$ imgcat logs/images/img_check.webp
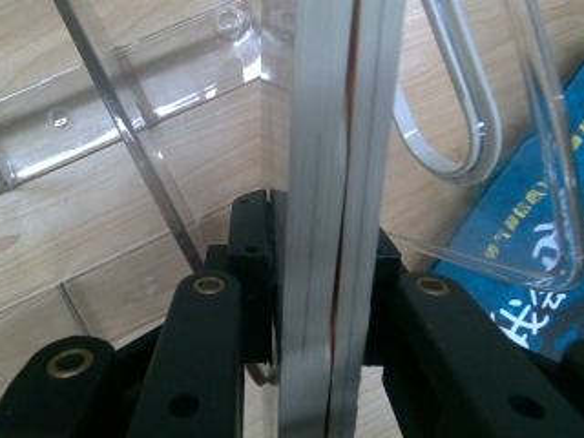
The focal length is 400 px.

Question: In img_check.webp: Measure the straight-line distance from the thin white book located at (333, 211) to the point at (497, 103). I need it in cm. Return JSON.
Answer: {"value_cm": 5.9}

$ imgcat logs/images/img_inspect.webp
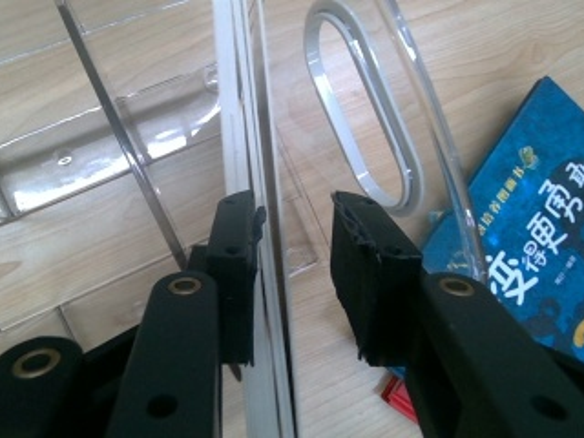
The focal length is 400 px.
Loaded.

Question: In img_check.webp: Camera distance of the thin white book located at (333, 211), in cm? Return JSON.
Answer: {"value_cm": 6.4}

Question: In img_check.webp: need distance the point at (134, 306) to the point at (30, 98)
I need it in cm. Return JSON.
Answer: {"value_cm": 12.2}

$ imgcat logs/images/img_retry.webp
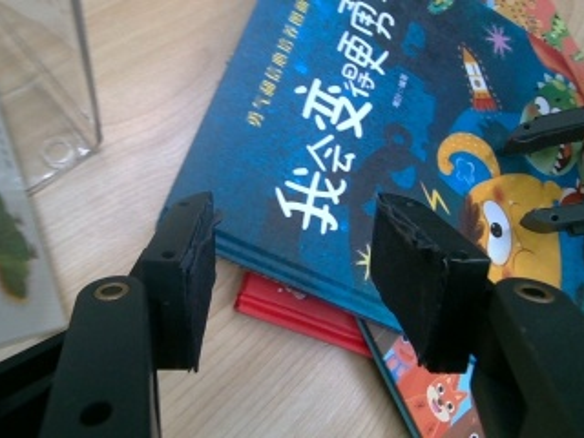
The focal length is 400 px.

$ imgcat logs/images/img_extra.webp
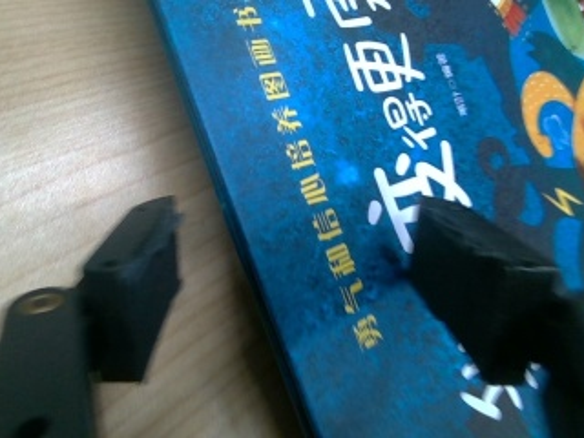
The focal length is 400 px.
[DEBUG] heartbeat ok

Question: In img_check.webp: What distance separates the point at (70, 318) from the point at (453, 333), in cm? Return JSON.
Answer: {"value_cm": 20.6}

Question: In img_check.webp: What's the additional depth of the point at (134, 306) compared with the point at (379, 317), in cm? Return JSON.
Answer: {"value_cm": 12.7}

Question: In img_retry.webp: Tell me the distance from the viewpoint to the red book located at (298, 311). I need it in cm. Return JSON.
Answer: {"value_cm": 19.8}

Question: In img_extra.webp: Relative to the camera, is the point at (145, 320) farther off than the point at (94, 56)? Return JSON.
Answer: {"value": false}

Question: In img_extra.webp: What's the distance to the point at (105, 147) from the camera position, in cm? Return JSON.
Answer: {"value_cm": 10.4}

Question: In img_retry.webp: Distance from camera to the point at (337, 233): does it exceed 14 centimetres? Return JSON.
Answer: {"value": true}

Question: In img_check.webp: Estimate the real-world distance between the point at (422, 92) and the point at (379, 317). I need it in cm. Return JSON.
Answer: {"value_cm": 19.0}

